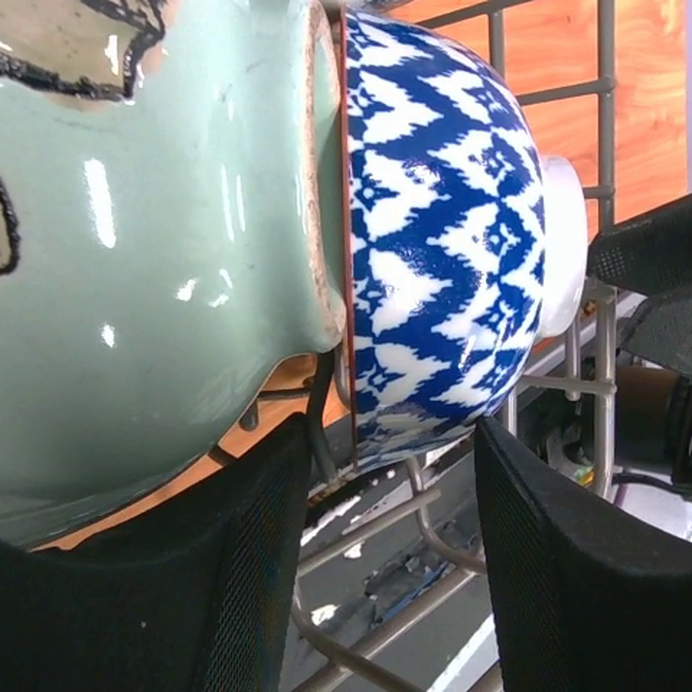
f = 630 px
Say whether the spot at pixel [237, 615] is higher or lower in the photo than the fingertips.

Lower

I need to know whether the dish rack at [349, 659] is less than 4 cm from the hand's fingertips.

Nope

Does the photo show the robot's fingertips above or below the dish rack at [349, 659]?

Above

